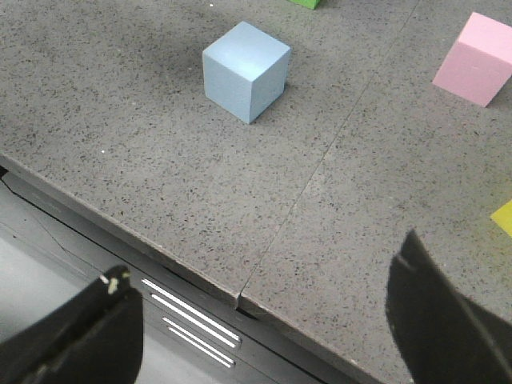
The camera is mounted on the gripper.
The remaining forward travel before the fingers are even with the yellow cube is 22 cm.
